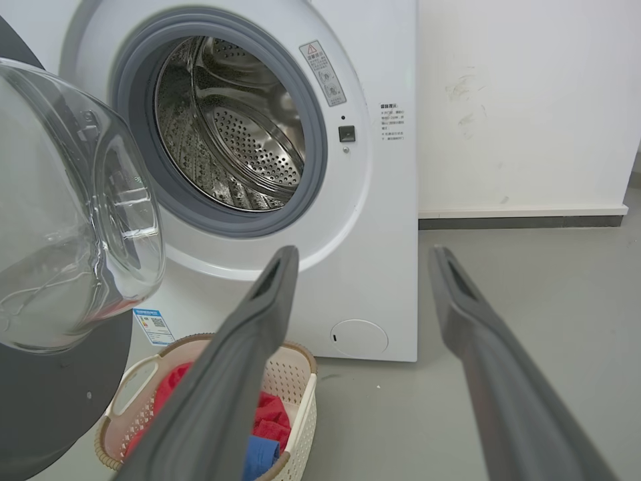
Query: Camera-to-machine at pixel <374, 201> range?
Result: About 0.479 metres.
Query: How far is the white wall at pixel <533, 101> from the spot at pixel <634, 224>?
Result: About 0.554 metres.
Query: Guess how far the white wall at pixel <533, 101> is from the lens.
Result: About 0.848 metres.
Query: Find the depth of the spot at pixel <392, 27>.
Result: About 0.363 metres.
Query: Is the spot at pixel <207, 416> or is the spot at pixel <634, 224> the farther one from the camera?
Result: The spot at pixel <634, 224>.
